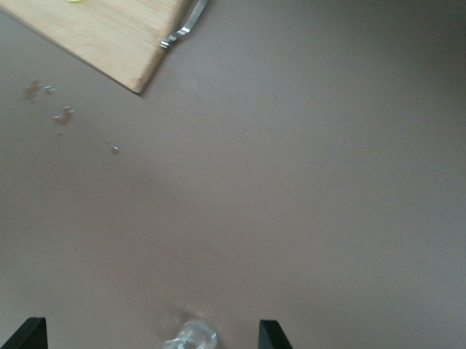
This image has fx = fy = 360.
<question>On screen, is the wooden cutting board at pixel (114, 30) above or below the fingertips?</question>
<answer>above</answer>
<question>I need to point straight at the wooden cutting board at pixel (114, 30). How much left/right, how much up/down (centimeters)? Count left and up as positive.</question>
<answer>[+6.6, +22.7]</answer>
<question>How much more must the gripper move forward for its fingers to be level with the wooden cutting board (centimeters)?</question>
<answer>30.0</answer>
